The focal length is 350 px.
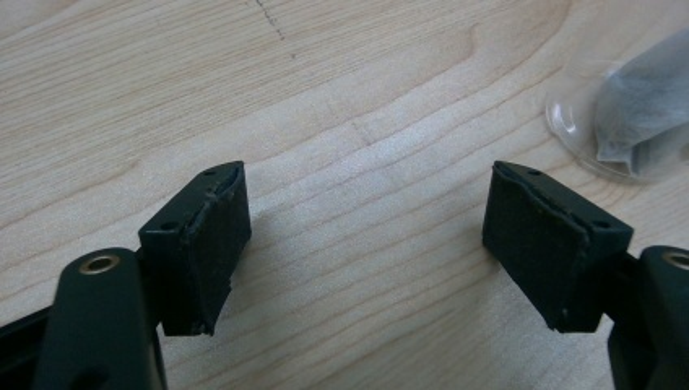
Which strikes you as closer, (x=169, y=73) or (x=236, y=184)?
(x=236, y=184)

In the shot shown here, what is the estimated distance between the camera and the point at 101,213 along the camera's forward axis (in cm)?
10.7

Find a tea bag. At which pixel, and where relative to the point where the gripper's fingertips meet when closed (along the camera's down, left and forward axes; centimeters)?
(642, 106), offset (-2.2, -8.5, -0.3)

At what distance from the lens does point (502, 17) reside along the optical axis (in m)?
0.147

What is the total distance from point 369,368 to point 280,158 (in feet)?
0.223

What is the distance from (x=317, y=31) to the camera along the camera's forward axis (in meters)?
0.141

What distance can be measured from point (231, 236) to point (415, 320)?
5.3cm

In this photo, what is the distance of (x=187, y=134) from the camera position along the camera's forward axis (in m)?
0.119

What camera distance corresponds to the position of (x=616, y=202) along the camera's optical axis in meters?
0.111

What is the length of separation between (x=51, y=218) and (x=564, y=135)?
168mm

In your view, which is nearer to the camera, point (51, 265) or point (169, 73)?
point (51, 265)

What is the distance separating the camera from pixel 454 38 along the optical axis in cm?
14.1

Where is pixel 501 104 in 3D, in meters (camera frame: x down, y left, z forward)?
(-0.033, -0.057, 0.127)

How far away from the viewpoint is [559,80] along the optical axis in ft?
0.434

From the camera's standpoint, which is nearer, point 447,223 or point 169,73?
point 447,223

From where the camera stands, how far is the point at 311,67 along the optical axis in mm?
133

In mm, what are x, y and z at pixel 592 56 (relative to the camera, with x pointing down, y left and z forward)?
(-55, -98, 138)

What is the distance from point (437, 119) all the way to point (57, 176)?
0.127 metres
